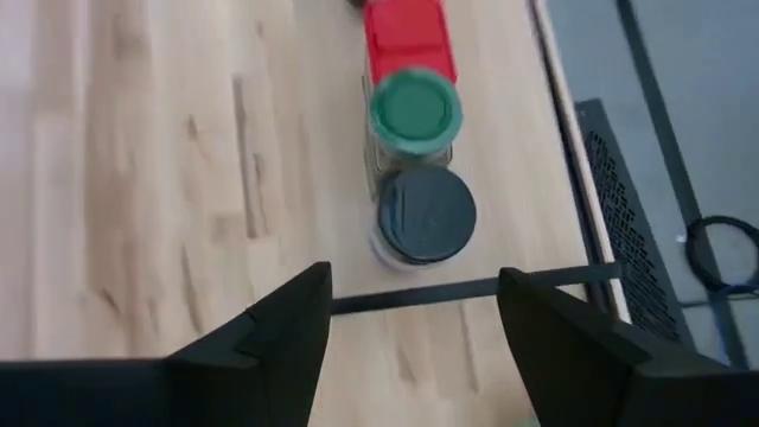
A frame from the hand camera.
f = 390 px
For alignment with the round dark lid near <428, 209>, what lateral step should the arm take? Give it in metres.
right: 0.011
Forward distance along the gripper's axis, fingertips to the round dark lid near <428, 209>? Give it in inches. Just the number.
2.6
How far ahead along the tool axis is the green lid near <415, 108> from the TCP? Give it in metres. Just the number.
0.095
